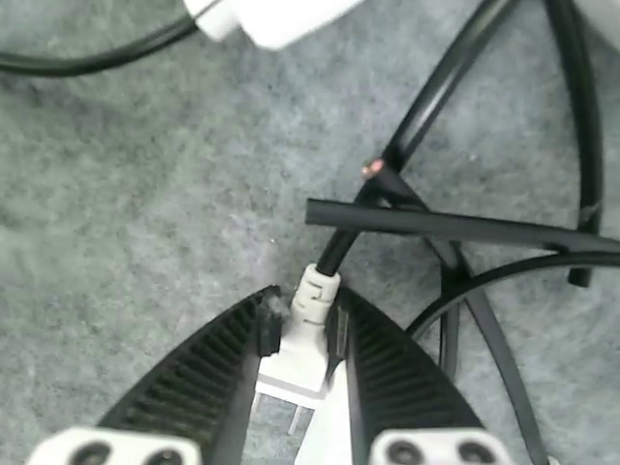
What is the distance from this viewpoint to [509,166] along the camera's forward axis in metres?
0.119

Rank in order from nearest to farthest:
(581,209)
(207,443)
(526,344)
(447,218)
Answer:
1. (207,443)
2. (447,218)
3. (581,209)
4. (526,344)

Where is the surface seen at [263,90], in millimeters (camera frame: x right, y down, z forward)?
(-12, -37, 118)

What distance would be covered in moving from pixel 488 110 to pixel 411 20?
30 millimetres

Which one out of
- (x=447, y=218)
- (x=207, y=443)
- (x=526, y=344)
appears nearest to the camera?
(x=207, y=443)

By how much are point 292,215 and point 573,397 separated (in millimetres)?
116

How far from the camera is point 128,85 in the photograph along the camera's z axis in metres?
0.113

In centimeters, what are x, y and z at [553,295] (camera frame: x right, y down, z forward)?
(7.5, 2.0, 13.5)

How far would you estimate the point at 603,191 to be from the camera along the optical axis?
0.381 feet

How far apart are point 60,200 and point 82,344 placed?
4.6 centimetres

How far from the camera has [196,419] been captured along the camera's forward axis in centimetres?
8.3

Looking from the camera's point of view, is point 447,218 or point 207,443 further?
point 447,218

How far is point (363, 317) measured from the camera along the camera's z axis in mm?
115

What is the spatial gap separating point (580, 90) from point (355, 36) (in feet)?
0.182

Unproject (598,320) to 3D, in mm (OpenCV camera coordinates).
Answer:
(92, 29, 138)

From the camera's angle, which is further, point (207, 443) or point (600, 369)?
point (600, 369)

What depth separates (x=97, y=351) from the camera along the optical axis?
137mm

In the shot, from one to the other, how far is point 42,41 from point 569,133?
13.5 centimetres

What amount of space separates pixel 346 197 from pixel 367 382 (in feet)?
0.182

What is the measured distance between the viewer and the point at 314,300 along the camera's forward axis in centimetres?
12.0

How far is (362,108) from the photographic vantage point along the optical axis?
118mm

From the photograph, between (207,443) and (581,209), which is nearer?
(207,443)

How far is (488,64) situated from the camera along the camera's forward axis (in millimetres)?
109
